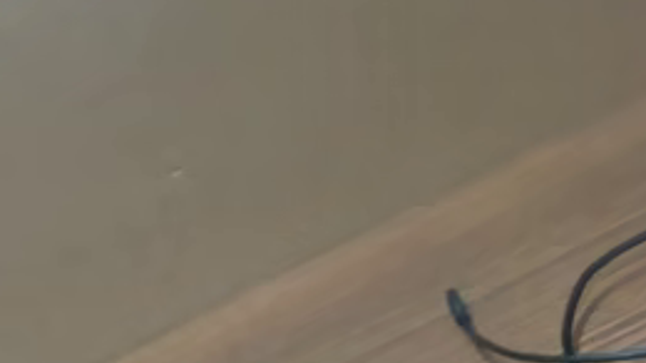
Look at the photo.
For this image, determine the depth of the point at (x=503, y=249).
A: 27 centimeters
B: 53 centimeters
B
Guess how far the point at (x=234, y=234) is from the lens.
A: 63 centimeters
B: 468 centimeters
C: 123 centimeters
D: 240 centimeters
A
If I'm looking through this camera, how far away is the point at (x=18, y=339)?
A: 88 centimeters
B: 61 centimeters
B
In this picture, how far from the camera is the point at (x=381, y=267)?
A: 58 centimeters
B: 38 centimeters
A
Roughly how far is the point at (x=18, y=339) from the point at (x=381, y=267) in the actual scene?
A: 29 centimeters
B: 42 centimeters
A
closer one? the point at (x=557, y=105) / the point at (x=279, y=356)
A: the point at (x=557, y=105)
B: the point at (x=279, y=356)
B
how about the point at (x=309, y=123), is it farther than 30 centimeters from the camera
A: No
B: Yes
B
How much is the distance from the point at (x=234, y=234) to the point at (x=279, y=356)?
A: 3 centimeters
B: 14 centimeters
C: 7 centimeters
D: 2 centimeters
B
